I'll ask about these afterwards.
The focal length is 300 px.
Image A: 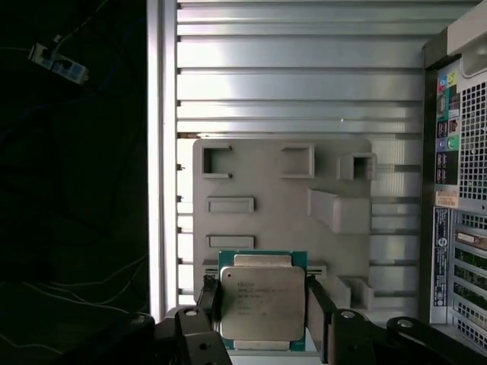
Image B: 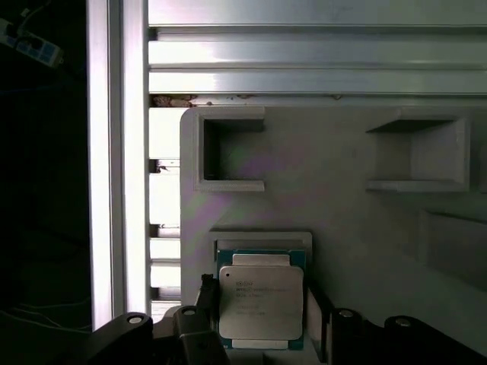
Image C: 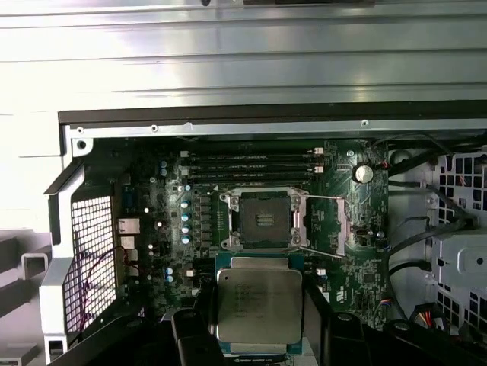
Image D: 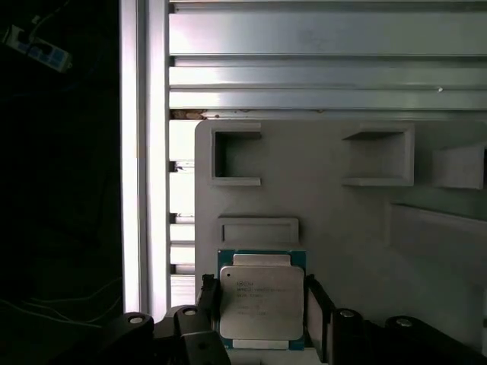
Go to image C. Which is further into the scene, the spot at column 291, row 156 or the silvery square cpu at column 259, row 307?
spot at column 291, row 156

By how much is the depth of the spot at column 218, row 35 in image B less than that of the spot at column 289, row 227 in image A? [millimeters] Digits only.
190

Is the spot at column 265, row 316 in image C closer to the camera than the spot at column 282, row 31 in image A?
Yes.

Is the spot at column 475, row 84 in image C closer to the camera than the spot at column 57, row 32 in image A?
Yes.

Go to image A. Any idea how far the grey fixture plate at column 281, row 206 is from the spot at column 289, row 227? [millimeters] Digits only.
28

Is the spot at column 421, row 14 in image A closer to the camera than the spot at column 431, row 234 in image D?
No.

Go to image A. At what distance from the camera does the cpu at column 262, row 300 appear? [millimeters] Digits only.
148

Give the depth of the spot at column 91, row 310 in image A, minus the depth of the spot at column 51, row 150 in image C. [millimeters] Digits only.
1052

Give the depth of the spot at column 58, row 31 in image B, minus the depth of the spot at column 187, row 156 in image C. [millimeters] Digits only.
656

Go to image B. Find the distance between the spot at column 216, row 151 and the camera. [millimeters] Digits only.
170

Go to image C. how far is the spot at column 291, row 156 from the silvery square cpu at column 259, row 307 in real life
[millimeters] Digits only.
221

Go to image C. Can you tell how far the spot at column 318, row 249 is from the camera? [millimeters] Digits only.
351

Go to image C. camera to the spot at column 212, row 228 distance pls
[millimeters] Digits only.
352

